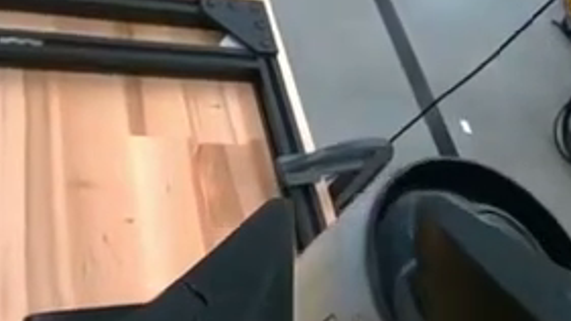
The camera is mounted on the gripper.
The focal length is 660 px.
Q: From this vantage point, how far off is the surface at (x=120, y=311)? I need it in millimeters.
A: It's roughly 221 mm from the lens.
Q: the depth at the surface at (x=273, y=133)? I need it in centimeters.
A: 51.5 cm or so.
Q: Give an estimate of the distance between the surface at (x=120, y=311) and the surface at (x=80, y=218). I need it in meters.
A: Looks like 0.217 m.
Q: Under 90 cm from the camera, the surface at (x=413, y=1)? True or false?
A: false
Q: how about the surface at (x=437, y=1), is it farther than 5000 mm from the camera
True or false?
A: false
